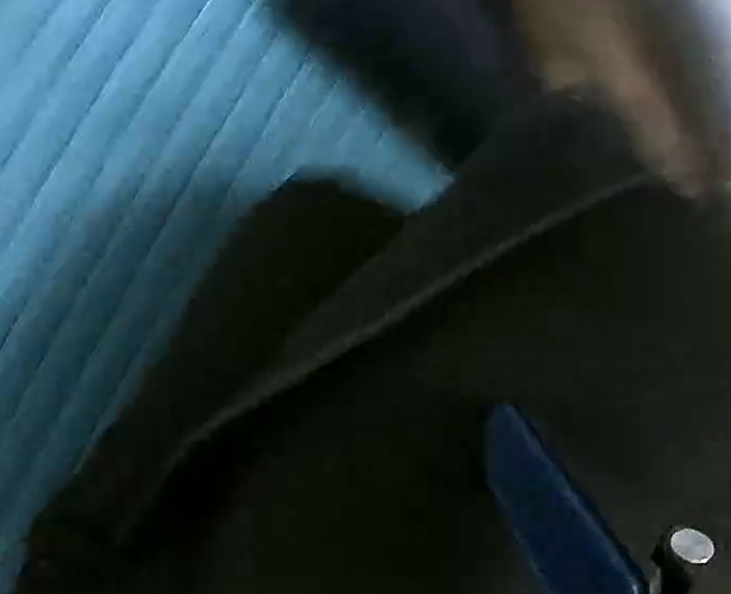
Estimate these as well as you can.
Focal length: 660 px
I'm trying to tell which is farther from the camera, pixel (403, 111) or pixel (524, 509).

pixel (403, 111)

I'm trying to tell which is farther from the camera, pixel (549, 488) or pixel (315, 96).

pixel (315, 96)

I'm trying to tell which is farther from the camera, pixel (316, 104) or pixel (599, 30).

pixel (316, 104)

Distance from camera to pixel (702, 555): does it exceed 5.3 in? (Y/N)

N

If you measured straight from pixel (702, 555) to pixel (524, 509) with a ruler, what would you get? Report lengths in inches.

1.5

